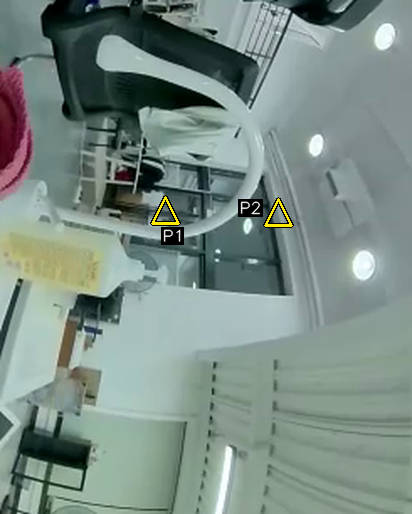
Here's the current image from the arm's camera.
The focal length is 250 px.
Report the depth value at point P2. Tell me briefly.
Approximately 6.4 m.

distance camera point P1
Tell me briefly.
5.8 m or so.

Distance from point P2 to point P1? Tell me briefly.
2.7 m

